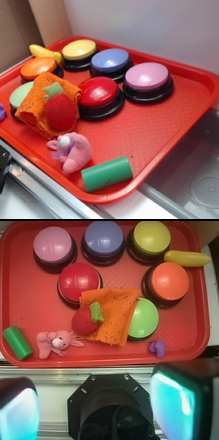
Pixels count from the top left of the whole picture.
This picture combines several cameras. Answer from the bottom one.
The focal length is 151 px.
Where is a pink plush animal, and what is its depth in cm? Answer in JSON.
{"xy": [54, 343], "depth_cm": 25.3}
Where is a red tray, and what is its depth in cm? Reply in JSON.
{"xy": [16, 289], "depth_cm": 28.6}
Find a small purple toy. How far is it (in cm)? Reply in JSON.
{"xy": [157, 347], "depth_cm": 26.5}
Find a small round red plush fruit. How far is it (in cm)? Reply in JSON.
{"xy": [83, 321], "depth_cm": 23.5}
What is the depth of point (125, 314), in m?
0.228
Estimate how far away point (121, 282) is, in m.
0.288
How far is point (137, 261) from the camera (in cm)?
28.5
